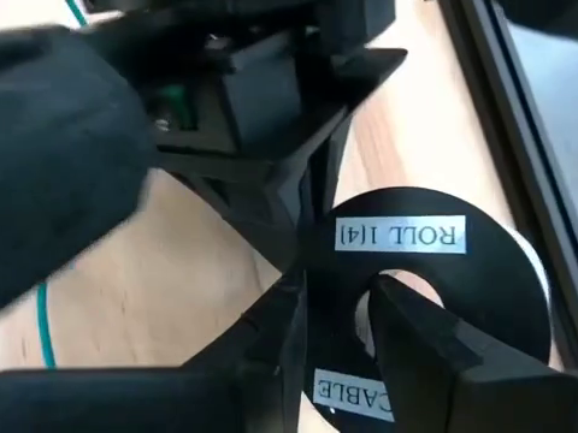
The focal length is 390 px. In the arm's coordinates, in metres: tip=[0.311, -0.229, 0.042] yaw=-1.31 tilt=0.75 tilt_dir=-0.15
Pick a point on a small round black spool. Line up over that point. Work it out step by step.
Small round black spool: pixel (484, 280)
Where the gripper would land: (340, 284)
Error right in the image: about 0.027 m
Error up in the image: about -0.001 m
Image right, in the arm's axes = (cos(yaw), sin(yaw)) = (cos(-1.31), sin(-1.31)) = (0.258, -0.966)
Image up, in the arm's axes = (-sin(yaw), cos(yaw)) = (0.966, 0.258)
Move = error right * image right + error up * image up = 0.027 * (0.258, -0.966) + (-0.001) * (0.966, 0.258) = (0.006, -0.026) m
Target = tip + move = (0.311, -0.229) + (0.006, -0.026) = (0.317, -0.255) m
Distance to move = sqrt(0.006^2 + (-0.026)^2) = 0.027 m
Lined up before moving (within 0.02 m)? 0.027 >= 0.02, so no
